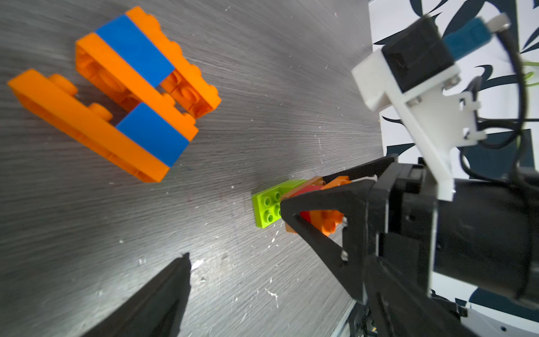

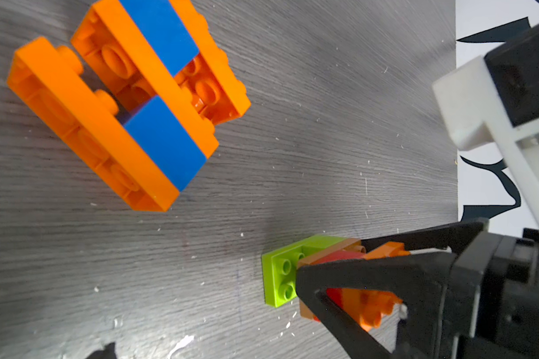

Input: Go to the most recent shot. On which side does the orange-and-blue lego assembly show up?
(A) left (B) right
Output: (A) left
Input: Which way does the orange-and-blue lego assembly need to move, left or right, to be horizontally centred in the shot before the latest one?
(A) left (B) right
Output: (B) right
